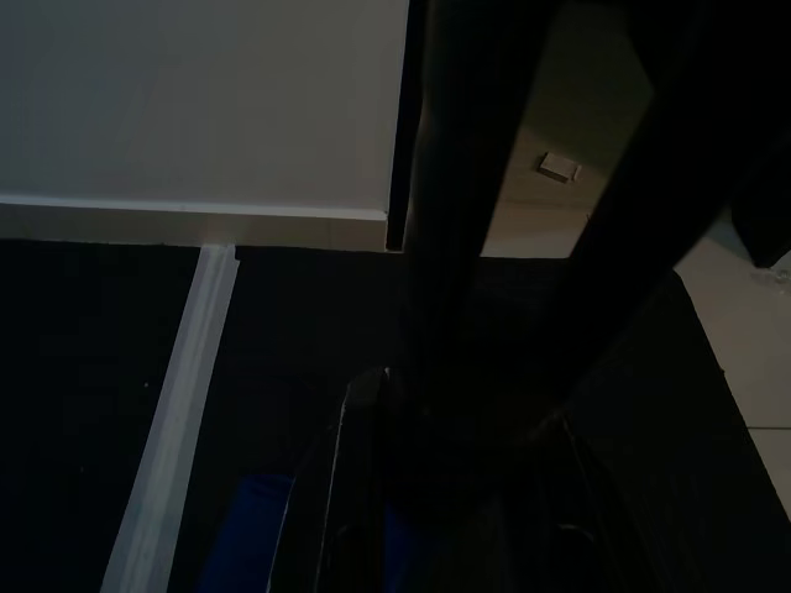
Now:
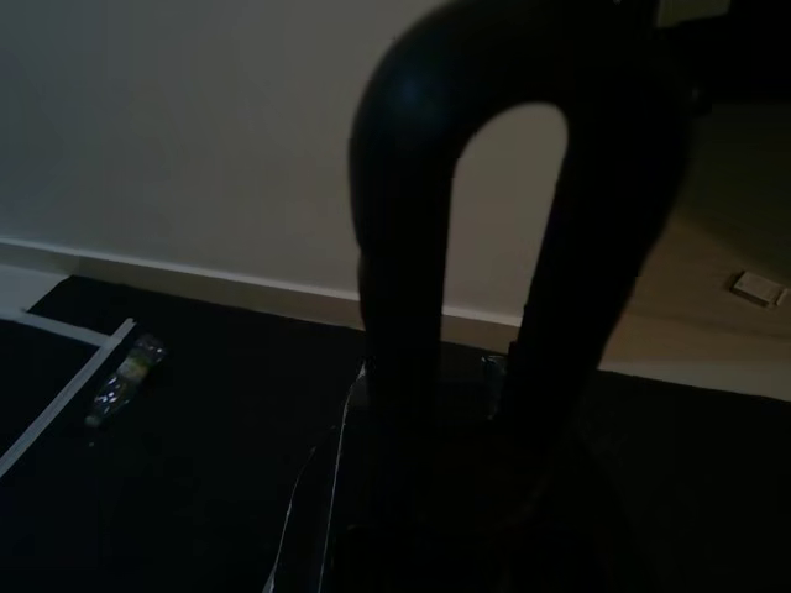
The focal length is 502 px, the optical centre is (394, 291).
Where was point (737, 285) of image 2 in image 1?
[542, 166]
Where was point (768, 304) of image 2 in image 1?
[567, 180]
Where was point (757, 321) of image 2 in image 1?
[560, 196]
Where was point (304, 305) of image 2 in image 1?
[101, 225]
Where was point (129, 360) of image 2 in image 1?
out of view
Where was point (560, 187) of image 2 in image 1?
on the gripper
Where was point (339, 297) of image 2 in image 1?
[144, 209]
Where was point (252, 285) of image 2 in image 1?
[21, 207]
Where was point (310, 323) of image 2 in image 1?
[113, 245]
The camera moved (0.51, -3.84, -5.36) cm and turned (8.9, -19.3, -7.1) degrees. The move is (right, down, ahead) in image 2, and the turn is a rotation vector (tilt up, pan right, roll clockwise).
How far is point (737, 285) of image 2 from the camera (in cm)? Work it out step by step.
In image 1: (542, 166)
Lens distortion: small
Without the rotation = (542, 166) rotated by (-8.9, 19.3, 7.1) degrees = (760, 265)
Parallax in x = 760 - 737 = 23 px
Pixels from centre = 760 - 394 = 366 px
Depth = (focal length × move right - pixels from centre × move ahead) / parallax = (502 × 0.51 - 366 × (-5.36)) / 23 = (256.02 - (-1961.76)) / 23 = 2217.78 / 23 = 96.4 cm
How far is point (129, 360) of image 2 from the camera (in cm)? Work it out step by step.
In image 1: out of view, so can't triangulate
Depth by eye ≈ 89.0 cm
